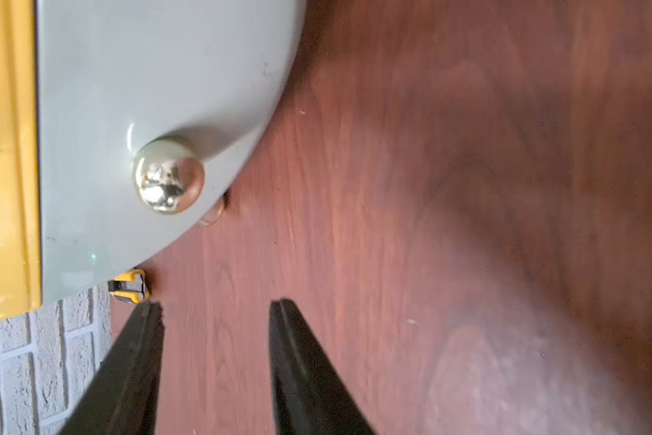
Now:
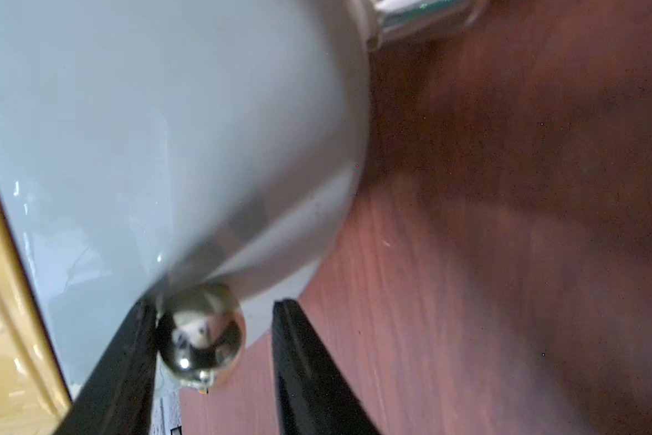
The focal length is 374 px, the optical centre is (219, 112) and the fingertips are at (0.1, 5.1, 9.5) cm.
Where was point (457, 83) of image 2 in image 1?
out of view
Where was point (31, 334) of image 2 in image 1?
[29, 162]
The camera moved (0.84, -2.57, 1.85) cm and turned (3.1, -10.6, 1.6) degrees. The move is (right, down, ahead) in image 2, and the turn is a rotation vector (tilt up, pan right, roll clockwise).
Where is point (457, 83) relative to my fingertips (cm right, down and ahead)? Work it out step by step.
Same point in image 1: out of view, so can't triangulate
Depth by eye ~ 8.5 cm
Right of the camera = (x - centre x) * depth / focal length = (457 - 219) * 8.5 / 374 = 5.4 cm
Down from the camera = (y - centre y) * depth / focal length = (83 - 112) * 8.5 / 374 = -0.7 cm
Offset = (right, down, depth) - fingertips = (5.4, -0.7, 8.5) - (0.1, 5.1, 9.5) = (5.3, -5.8, -1.0) cm
If I closed now, would that point be between the fingertips? no
